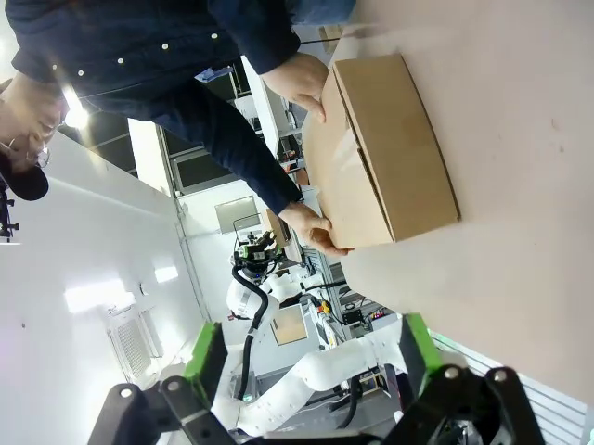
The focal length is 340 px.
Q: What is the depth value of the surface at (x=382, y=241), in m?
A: 0.42
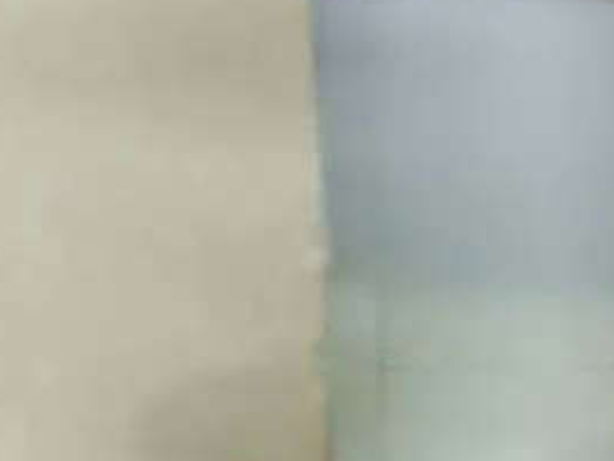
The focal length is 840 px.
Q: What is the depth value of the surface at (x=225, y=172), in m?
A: 0.13
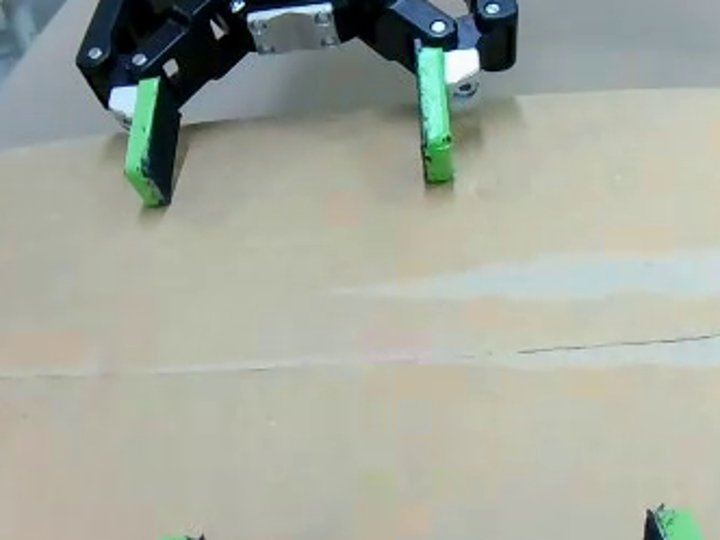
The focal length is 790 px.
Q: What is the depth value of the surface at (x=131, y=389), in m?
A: 0.19
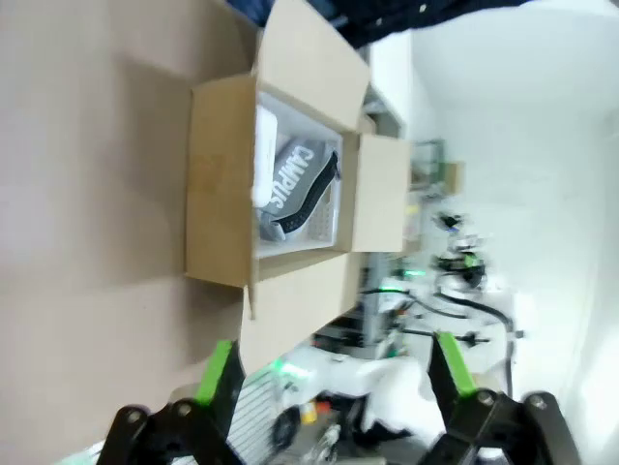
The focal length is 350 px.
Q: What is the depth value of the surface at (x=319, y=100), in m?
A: 0.52
